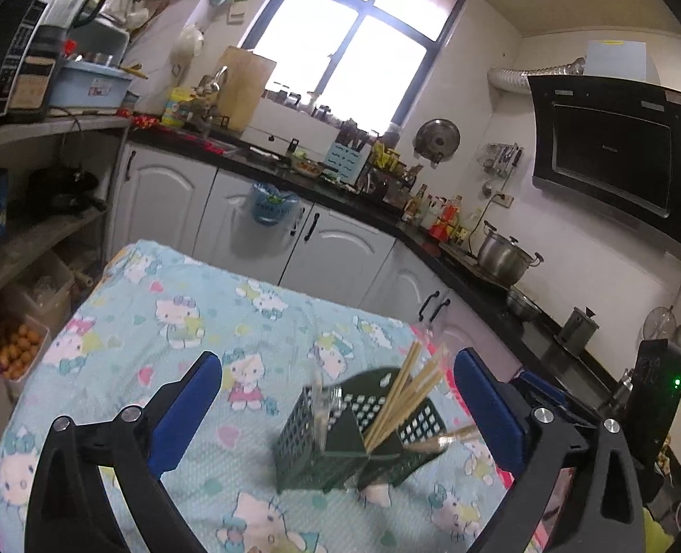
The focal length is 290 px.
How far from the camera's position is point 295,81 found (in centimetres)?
140.0

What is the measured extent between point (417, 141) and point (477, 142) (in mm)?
467

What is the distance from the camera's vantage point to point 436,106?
1.536 m

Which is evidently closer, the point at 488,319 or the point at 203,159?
the point at 488,319

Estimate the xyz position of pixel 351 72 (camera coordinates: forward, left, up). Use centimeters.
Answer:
(143.8, -7.8, 125.7)

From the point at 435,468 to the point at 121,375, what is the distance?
46.9 cm

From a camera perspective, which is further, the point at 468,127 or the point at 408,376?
the point at 468,127

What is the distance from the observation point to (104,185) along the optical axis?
82.0 cm

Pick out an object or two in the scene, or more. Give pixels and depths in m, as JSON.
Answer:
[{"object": "bench", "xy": [147, 334], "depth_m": 0.345}]

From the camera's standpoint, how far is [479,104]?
1546 mm

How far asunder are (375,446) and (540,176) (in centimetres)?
140.5

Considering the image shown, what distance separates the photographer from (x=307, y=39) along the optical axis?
1289mm

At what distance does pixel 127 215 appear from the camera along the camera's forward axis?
928 millimetres

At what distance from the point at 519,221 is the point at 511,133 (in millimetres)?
645

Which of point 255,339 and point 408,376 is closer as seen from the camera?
point 408,376

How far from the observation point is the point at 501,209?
55.33 inches

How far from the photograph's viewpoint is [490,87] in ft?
4.905

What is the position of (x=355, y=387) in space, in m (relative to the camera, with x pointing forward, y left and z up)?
(0.284, -0.016, -0.115)
